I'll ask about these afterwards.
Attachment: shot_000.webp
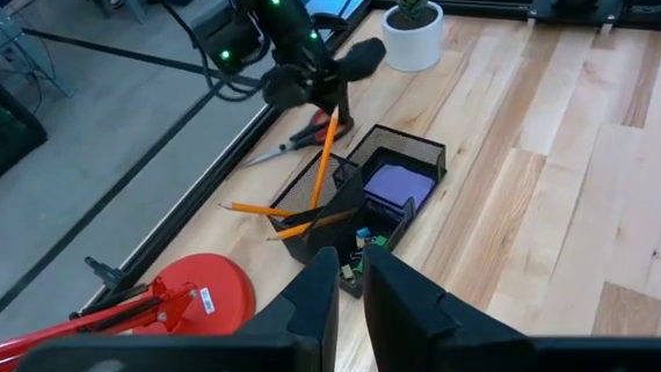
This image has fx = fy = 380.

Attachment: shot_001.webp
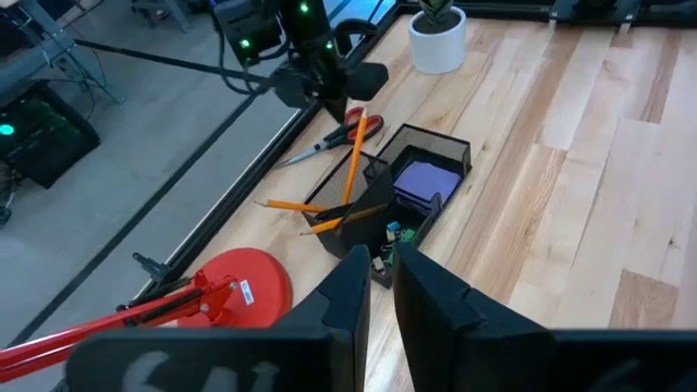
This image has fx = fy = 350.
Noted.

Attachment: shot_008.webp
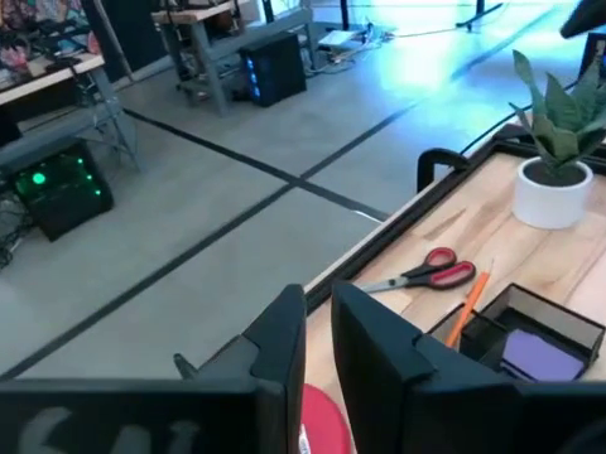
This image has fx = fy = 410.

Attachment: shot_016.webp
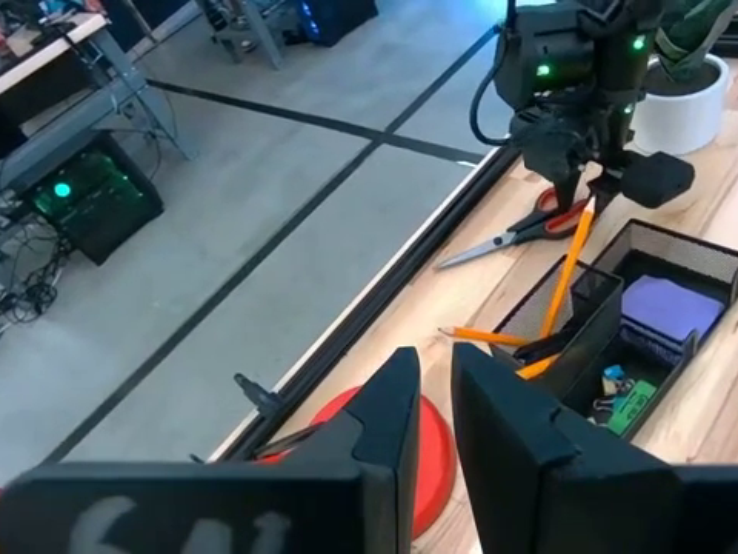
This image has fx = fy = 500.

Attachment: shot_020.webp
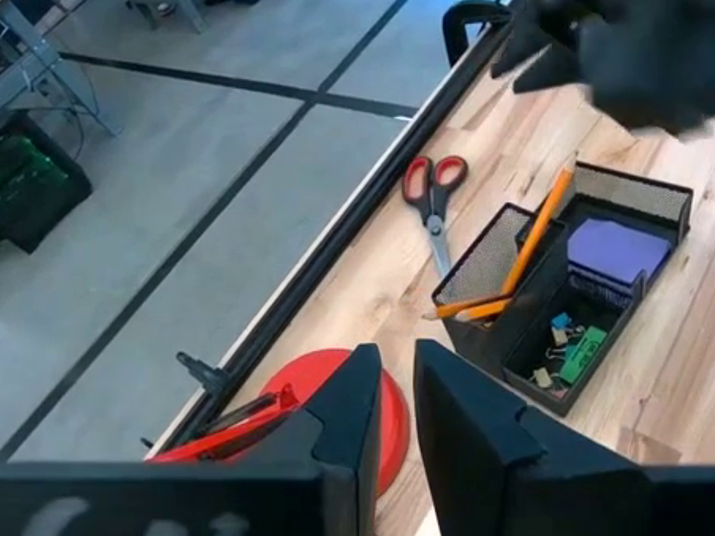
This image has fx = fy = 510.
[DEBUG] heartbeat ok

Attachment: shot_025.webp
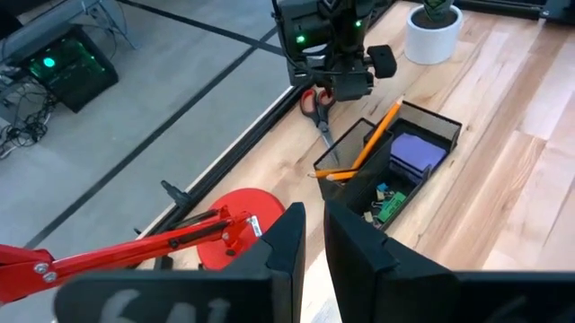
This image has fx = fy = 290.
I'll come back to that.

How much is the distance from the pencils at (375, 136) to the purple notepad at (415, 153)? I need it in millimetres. 117 millimetres
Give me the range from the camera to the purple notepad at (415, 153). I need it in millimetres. 459 millimetres
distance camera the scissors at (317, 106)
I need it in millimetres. 567 millimetres
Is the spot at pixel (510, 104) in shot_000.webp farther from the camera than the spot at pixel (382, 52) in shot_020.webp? No
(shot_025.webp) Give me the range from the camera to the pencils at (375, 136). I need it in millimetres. 383 millimetres
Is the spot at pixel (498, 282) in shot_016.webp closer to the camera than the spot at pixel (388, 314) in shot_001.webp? No
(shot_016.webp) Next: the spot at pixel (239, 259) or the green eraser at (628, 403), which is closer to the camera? The green eraser at (628, 403)
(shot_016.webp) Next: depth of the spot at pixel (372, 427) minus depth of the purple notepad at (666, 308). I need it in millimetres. -366 millimetres
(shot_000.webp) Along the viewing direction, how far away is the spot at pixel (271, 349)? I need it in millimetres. 35 millimetres
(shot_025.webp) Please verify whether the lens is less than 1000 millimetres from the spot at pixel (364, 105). Yes
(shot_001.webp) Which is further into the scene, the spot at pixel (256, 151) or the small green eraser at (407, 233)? The spot at pixel (256, 151)
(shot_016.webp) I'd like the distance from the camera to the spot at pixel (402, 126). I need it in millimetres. 2412 millimetres
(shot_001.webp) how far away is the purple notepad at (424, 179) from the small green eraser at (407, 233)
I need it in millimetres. 90 millimetres
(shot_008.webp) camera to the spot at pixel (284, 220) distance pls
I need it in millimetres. 2219 millimetres
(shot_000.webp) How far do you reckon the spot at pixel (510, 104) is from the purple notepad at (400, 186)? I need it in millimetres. 216 millimetres
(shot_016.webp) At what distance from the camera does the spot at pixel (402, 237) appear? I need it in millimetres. 1900 millimetres
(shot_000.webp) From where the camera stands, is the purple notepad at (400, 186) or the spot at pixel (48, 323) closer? The purple notepad at (400, 186)
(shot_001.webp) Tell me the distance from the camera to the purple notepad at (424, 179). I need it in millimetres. 487 millimetres
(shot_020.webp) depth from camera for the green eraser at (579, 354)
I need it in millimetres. 409 millimetres
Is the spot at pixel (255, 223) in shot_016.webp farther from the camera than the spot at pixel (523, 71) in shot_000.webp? Yes
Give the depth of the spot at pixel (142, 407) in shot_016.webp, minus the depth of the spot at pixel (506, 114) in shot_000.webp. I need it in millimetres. 1287 millimetres
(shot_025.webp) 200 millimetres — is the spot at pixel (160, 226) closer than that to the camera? No
